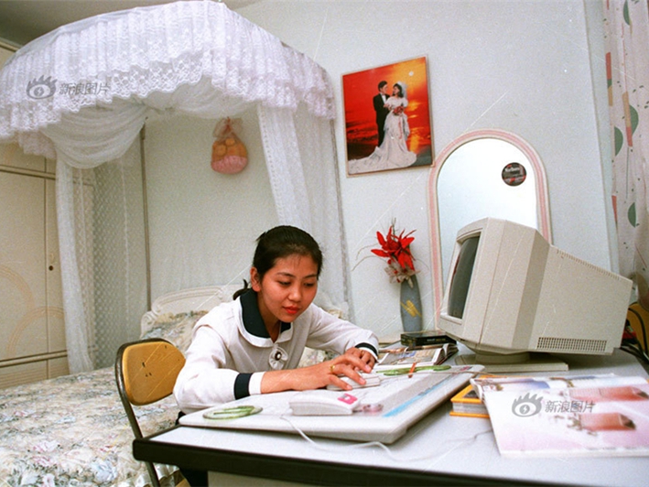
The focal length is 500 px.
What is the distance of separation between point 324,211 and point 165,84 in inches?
40.7

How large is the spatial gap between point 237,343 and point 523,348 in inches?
26.7

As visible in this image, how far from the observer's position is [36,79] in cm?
232

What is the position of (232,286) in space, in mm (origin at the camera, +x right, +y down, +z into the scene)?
(-575, 264, 3068)

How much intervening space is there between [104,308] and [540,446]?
308 cm

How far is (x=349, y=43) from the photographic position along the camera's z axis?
110 inches

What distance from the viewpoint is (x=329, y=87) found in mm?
2759

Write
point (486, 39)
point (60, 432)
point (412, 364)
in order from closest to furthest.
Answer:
1. point (412, 364)
2. point (60, 432)
3. point (486, 39)

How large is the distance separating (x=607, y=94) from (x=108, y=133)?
2437 mm

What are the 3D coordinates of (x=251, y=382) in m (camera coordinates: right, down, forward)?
(-0.15, 0.28, 1.00)

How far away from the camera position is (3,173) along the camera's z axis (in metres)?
3.02

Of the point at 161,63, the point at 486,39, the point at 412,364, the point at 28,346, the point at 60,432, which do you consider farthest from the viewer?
the point at 28,346

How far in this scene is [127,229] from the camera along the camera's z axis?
3246 mm

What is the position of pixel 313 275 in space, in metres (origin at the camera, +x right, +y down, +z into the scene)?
(-0.03, 0.08, 1.26)

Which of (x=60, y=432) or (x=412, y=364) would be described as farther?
(x=60, y=432)

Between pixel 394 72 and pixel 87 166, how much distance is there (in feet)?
5.91

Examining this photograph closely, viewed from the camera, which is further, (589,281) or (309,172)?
(309,172)

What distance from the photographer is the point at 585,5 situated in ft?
7.49

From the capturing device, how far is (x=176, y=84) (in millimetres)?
2094

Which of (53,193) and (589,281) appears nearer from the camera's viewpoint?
(589,281)

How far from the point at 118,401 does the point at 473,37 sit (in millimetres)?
2375

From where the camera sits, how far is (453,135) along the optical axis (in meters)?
2.56

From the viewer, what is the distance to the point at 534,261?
1.15 meters
